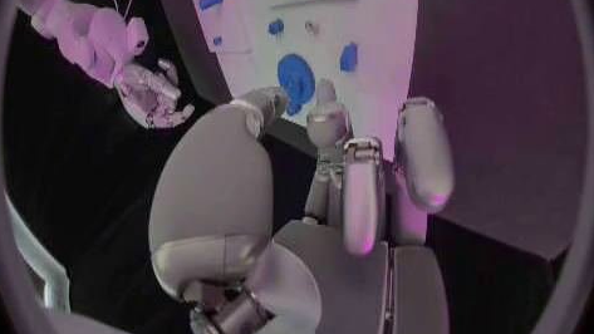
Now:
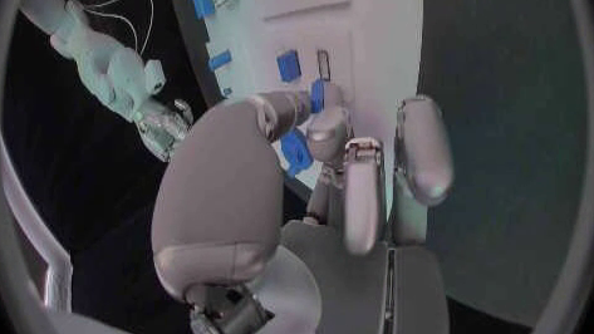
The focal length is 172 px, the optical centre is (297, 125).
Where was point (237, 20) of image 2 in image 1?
out of view
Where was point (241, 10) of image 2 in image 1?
out of view
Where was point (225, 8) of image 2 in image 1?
out of view
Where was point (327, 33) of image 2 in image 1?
out of view
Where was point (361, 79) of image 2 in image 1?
out of view
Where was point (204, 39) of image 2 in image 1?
out of view
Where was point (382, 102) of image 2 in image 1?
out of view
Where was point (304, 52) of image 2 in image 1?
out of view
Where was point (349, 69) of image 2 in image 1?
out of view
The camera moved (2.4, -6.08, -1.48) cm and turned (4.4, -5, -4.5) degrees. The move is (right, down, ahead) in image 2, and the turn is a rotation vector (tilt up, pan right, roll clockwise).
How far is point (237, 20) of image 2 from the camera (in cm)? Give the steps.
Same point in image 1: out of view, so can't triangulate
Depth by eye: about 21.7 cm
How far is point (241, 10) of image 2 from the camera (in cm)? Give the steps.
Same point in image 1: out of view, so can't triangulate
Depth by eye: about 20.2 cm
